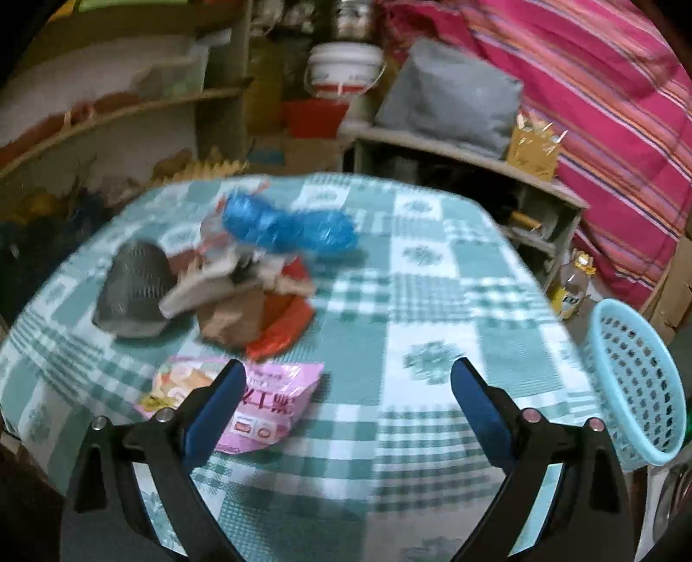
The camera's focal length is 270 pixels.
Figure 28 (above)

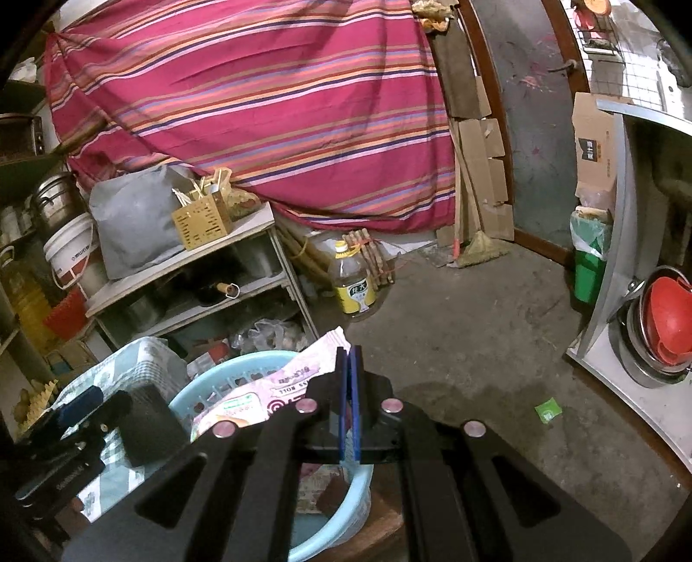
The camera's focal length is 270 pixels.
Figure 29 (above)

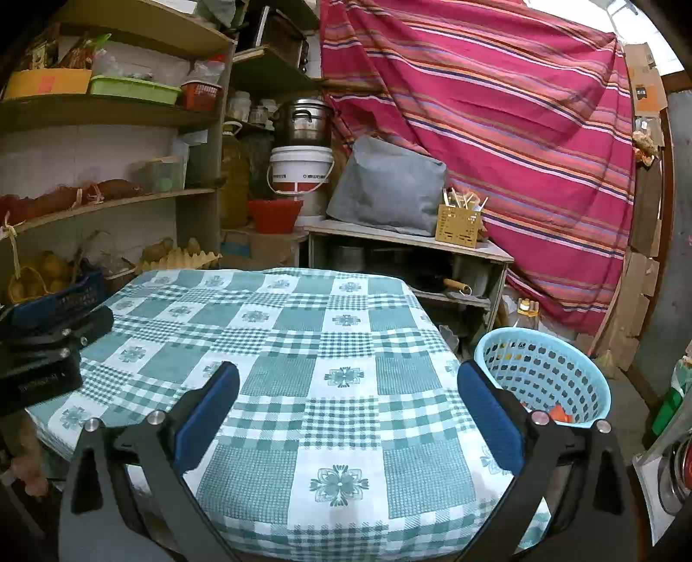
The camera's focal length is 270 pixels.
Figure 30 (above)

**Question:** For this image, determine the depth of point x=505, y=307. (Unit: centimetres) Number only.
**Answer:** 115.4

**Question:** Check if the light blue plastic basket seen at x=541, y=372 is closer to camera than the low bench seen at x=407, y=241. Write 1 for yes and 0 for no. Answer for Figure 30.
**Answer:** 1

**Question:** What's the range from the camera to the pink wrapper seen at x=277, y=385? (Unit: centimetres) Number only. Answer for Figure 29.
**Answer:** 12.5

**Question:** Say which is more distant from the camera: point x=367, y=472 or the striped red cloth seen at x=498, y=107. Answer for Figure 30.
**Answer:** striped red cloth seen at x=498, y=107

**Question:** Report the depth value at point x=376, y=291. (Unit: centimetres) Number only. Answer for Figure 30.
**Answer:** 58.6

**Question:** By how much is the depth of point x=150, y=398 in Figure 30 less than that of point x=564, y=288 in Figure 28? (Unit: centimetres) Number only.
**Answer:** 59.1

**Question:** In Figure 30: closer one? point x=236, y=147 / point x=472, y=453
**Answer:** point x=472, y=453

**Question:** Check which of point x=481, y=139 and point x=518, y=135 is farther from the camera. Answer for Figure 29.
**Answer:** point x=481, y=139

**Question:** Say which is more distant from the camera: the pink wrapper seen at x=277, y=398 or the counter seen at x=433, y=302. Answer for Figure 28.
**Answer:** counter

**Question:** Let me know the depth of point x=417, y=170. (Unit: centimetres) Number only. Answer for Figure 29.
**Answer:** 117.5

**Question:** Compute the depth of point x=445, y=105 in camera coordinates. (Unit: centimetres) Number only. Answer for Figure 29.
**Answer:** 113.4

